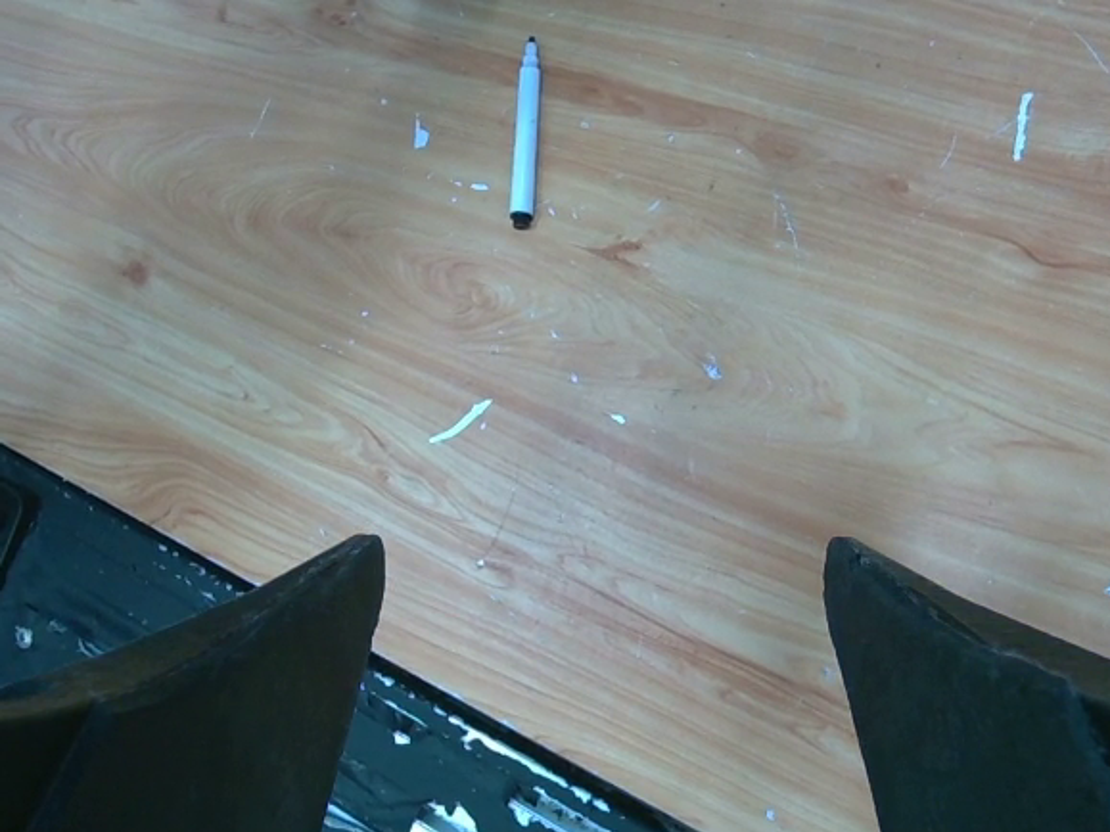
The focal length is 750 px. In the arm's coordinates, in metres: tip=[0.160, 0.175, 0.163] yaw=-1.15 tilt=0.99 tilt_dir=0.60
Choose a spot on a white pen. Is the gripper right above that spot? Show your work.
White pen: at (530, 71)
Spot straight below the gripper: (696, 541)
Gap right in the image ≈ -0.068 m
Gap up in the image ≈ 0.205 m
Image right, in the arm's axes = (cos(yaw), sin(yaw)) = (cos(-1.15), sin(-1.15)) = (0.408, -0.913)
Image up, in the arm's axes = (-sin(yaw), cos(yaw)) = (0.913, 0.408)
Move = gap right × image right + gap up × image up = -0.068 × (0.408, -0.913) + 0.205 × (0.913, 0.408) = (0.159, 0.146) m
New position = tip + move = (0.160, 0.175) + (0.159, 0.146) = (0.319, 0.321) m
Length of the move = √(0.159² + 0.146²) = 0.216 m
Lined up (within 0.02 m)? 0.216 ≥ 0.02, so no
